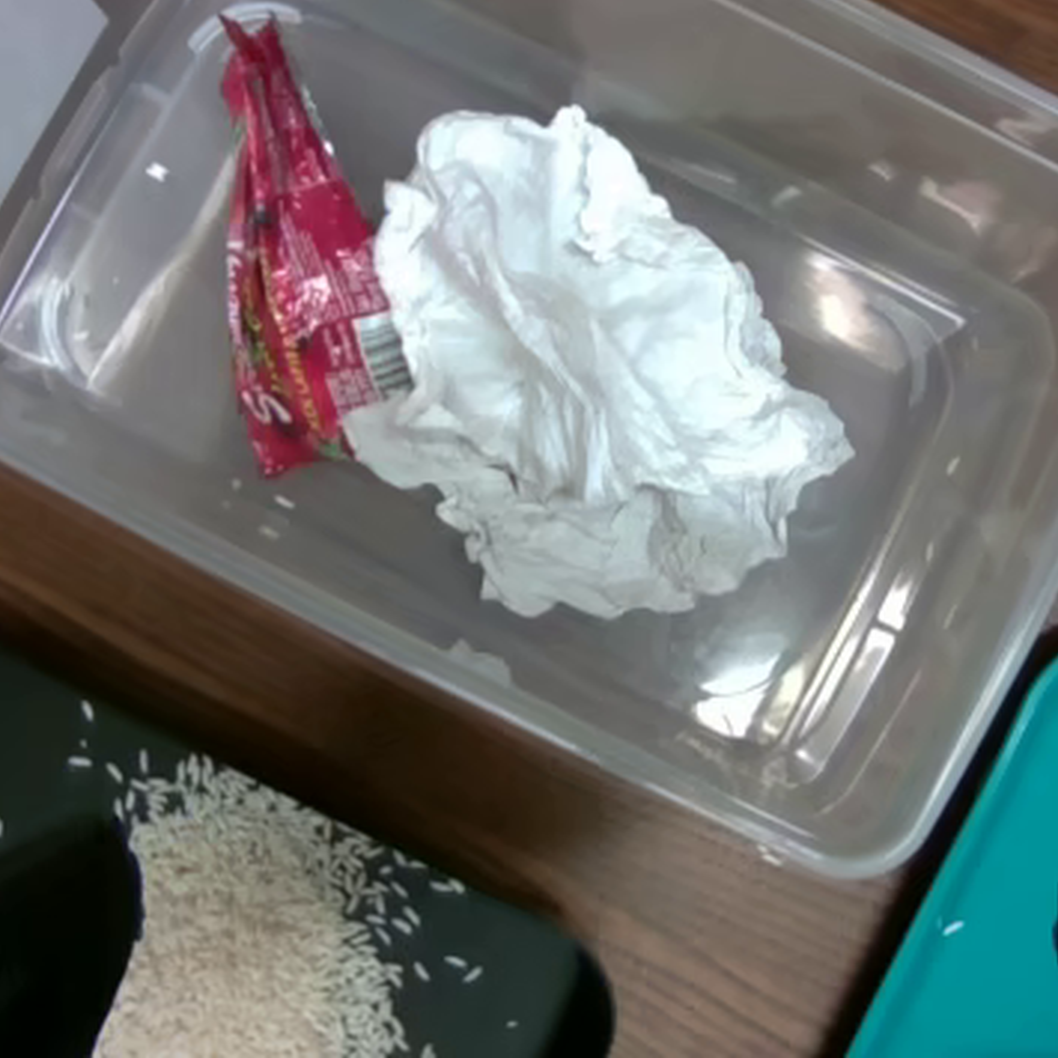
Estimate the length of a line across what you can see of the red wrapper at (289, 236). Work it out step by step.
Real size ≈ 4.2 cm
Endpoints: (231, 251), (364, 218)
Size in the image = √((364 - 231)² + (251 - 218)²) = 137 px
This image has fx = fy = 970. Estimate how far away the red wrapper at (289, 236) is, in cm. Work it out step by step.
Depth = focal length · real size / size in the image = 970 · 4.2 / 137 = 29.7 cm
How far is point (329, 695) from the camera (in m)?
0.315
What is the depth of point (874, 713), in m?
0.315
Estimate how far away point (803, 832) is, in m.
0.219
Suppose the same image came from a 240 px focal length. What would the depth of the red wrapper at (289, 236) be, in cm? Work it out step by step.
Depth = focal length · real size / size in the image = 240 · 4.2 / 137 = 7.4 cm
